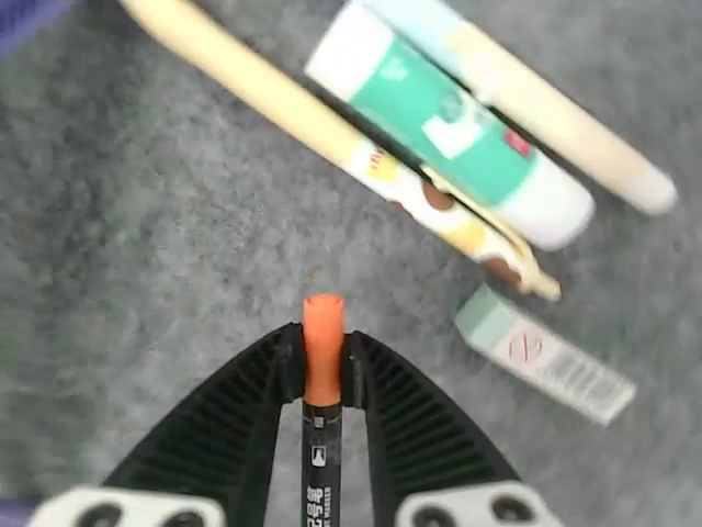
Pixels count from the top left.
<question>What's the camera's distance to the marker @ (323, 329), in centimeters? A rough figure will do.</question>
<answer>Roughly 12cm from the viewpoint.</answer>
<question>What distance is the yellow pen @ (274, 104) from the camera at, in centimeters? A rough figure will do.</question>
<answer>Approximately 13cm.</answer>
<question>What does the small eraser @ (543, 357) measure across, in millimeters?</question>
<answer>18mm</answer>
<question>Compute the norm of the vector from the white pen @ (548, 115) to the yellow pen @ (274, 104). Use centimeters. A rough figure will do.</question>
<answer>It comes to 7cm.</answer>
